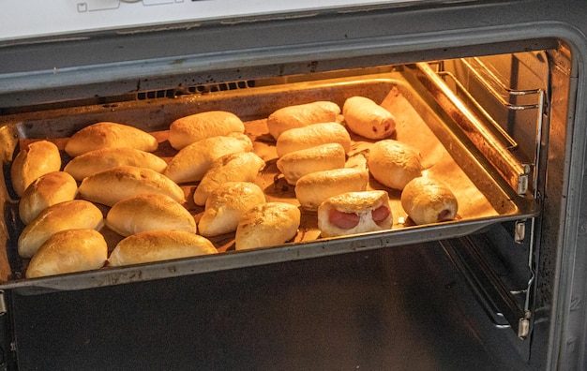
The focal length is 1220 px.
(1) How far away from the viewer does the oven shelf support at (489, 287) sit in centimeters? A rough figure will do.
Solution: ~110cm
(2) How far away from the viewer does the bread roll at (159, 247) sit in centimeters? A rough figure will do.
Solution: ~101cm
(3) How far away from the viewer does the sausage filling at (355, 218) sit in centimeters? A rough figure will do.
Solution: ~104cm
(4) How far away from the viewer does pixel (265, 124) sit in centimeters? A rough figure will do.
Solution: ~123cm
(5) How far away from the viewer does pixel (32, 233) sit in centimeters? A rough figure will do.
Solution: ~104cm
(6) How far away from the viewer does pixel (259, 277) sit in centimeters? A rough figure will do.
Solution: ~117cm
